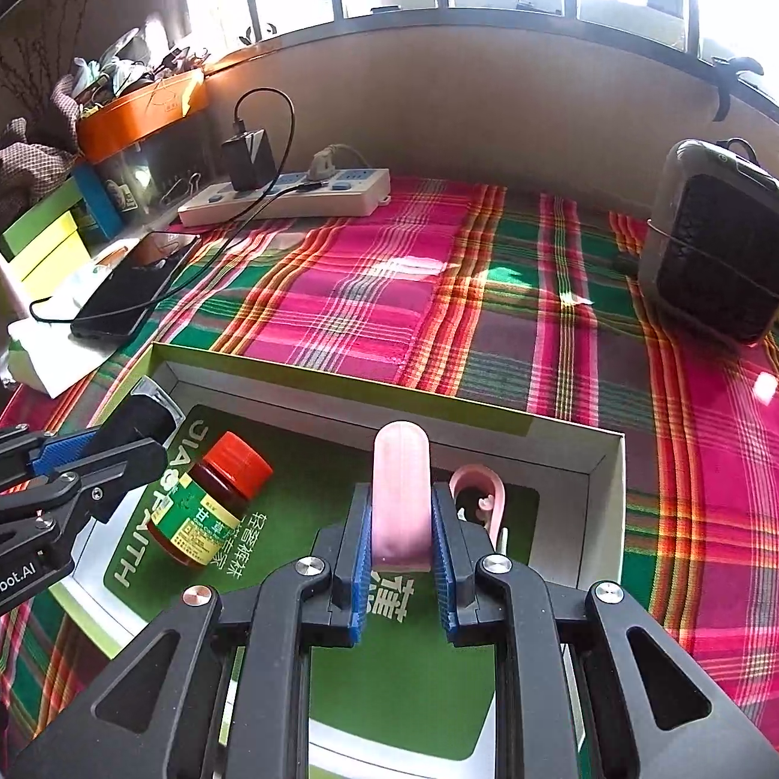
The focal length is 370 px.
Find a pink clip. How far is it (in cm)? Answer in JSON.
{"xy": [401, 539], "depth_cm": 10.1}
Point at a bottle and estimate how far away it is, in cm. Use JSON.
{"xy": [205, 507], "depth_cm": 12.2}
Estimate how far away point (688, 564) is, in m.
0.117
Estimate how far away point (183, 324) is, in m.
0.234
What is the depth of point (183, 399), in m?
0.193
